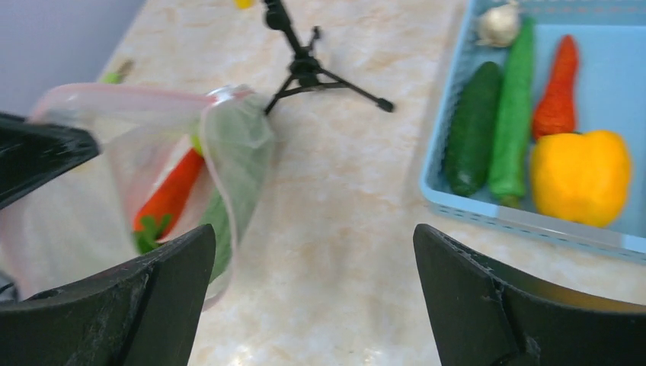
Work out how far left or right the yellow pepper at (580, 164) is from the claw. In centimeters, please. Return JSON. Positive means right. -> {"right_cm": 21.6}
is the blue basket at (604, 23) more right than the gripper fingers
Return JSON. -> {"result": true}
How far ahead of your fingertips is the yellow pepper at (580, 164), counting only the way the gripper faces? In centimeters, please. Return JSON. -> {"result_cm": 10.5}
